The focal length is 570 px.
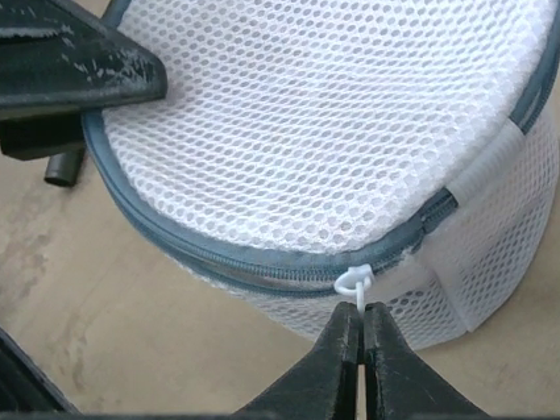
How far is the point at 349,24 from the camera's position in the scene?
0.611ft

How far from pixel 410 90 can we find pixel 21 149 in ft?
0.557

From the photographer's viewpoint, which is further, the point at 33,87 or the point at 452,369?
the point at 452,369

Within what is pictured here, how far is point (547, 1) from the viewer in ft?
0.489

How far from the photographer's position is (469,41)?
0.526 ft

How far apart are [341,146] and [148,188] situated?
0.201 ft

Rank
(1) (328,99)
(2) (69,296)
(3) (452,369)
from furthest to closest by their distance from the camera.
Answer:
(2) (69,296) → (3) (452,369) → (1) (328,99)

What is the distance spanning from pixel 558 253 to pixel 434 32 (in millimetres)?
123

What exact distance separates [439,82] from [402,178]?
0.033m

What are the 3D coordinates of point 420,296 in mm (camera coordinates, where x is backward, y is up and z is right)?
(-182, -28, 46)

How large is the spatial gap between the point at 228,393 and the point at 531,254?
18.3cm

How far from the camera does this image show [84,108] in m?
0.199

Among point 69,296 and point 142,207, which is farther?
point 69,296

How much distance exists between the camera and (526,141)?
15.8 centimetres

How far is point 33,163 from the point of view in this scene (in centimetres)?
59.1

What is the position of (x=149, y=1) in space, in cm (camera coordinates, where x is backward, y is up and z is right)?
(-21.9, 7.4, -4.5)

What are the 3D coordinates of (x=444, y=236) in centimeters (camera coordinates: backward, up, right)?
(-15.0, -0.7, 4.5)

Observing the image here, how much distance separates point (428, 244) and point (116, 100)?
112 millimetres

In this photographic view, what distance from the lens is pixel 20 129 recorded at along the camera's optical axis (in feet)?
0.833

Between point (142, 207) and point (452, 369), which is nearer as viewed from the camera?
point (142, 207)

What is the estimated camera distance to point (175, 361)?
358 millimetres

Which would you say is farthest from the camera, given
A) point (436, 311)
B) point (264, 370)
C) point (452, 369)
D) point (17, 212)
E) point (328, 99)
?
point (17, 212)

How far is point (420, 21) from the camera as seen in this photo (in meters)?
0.173
